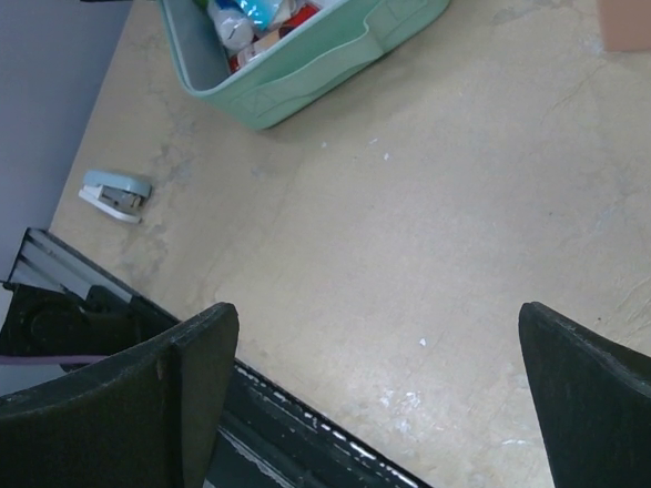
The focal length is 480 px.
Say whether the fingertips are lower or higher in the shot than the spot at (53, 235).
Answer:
In the shot, the fingertips appear lower than the spot at (53, 235).
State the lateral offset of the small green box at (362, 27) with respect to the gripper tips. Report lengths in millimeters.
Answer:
Approximately 15 millimeters left.
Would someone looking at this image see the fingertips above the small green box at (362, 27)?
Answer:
No.
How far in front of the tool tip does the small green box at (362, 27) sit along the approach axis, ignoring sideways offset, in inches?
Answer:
12.5 inches along the approach axis.
